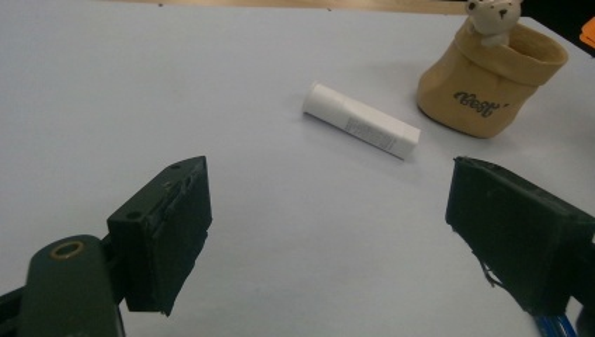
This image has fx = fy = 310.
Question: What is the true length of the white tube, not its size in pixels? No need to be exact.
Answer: Approximately 9 centimetres

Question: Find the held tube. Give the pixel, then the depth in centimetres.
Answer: Can't see any held tube

